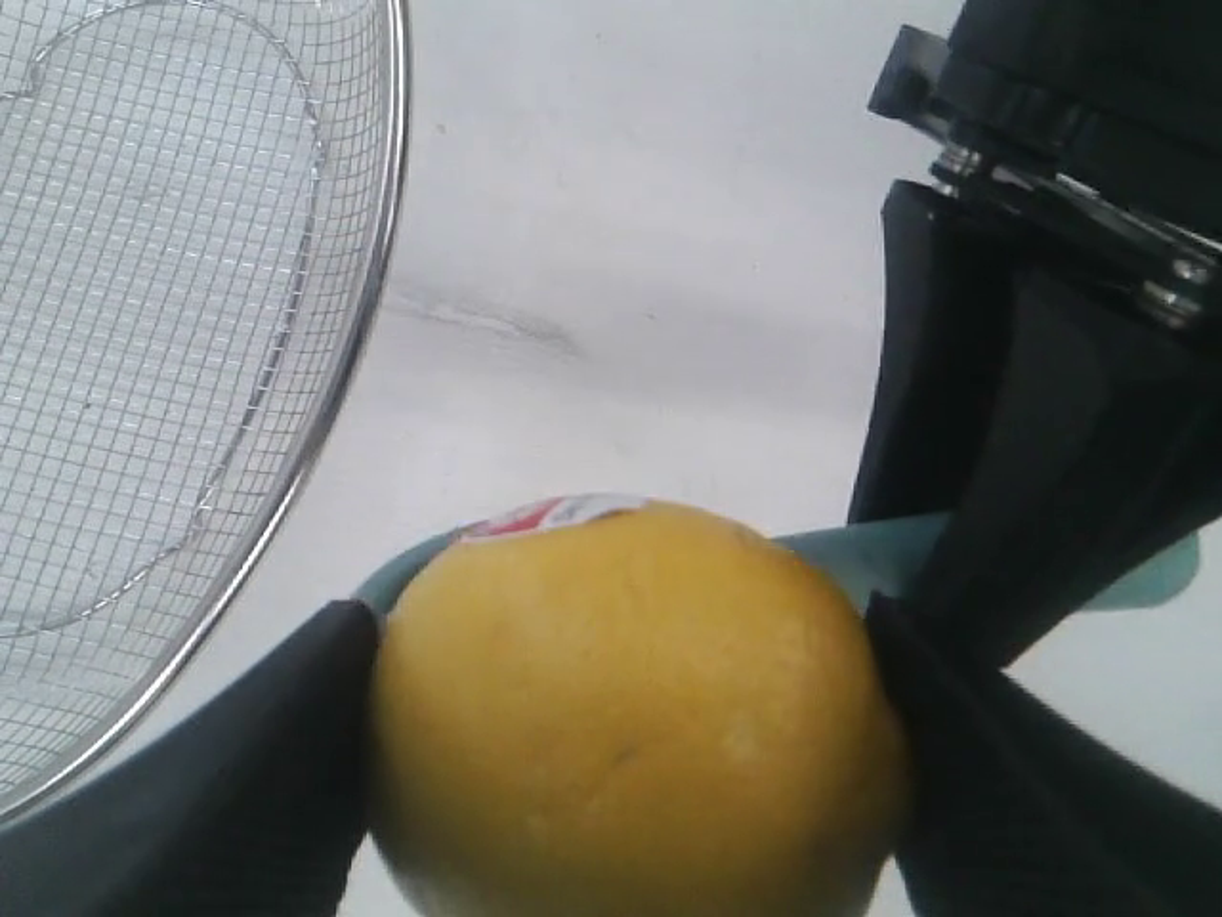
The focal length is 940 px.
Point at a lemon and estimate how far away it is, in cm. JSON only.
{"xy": [640, 717], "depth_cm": 8.4}
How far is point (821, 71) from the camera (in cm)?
31.9
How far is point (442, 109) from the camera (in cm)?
32.2
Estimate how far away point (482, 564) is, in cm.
10.1
